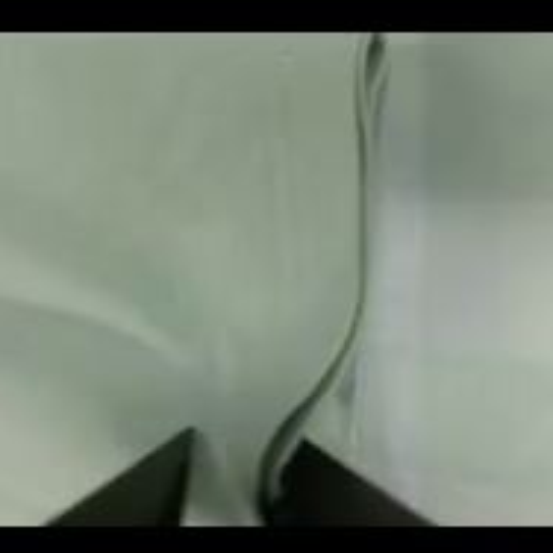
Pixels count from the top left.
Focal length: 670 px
Which is nearer to the camera, would you say: the surface at column 25, row 101 or the surface at column 510, row 175? Reply in plain English.
The surface at column 510, row 175 is nearer the lens.
Compared with the surface at column 136, row 157, is the surface at column 163, row 486 farther from the camera?
No.
What's the distance to the surface at column 483, row 133 from the camera position, in metres? Reply in plain English.
It's about 0.160 m away.
